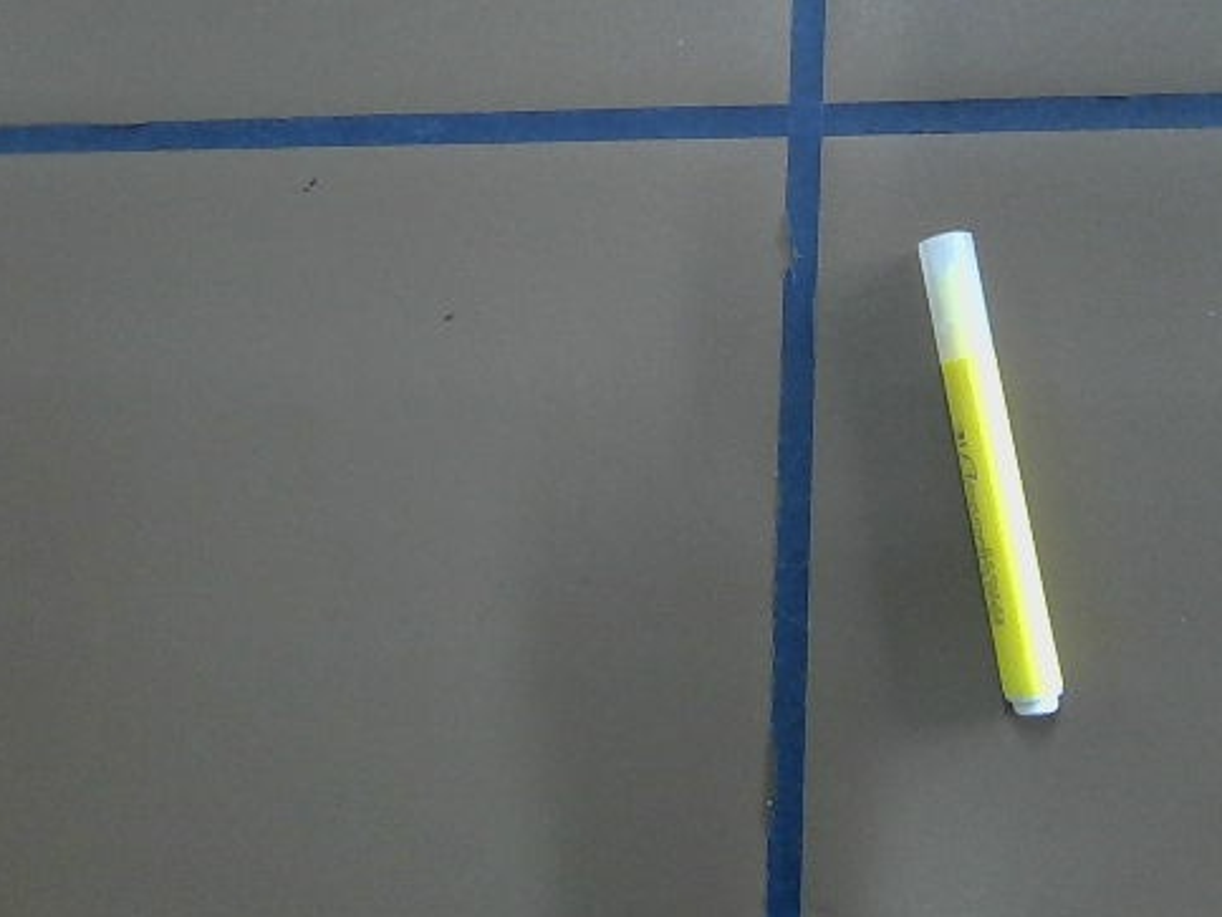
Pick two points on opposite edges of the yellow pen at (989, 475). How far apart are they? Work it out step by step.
Physical size ~ 13.2 cm
Edges: (941, 236), (1038, 714)
Size in pixels = sqrt((1038 - 941)**2 + (714 - 236)**2) = 488 px
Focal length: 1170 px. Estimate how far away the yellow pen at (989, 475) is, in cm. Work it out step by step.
Depth = focal length * physical size / size in pixels = 1170 * 13.2 / 488 = 31.6 cm
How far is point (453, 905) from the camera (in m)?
0.342
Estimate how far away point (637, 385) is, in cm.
35.1
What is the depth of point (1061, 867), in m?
0.317
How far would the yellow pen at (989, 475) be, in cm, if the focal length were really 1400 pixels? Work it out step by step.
Depth = focal length * physical size / size in pixels = 1400 * 13.2 / 488 = 37.9 cm
